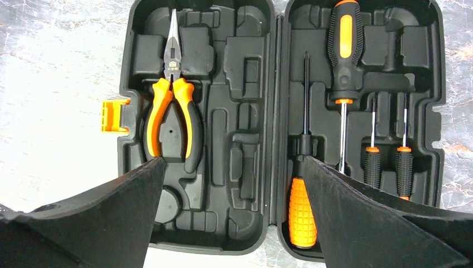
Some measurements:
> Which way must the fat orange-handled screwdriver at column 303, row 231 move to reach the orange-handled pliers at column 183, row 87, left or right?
Left.
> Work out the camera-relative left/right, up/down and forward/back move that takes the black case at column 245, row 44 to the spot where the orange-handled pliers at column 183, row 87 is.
Left: 6.0 cm; down: 4.2 cm; forward: 0.0 cm.
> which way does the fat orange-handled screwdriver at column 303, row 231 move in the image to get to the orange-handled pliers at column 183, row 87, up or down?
Up.
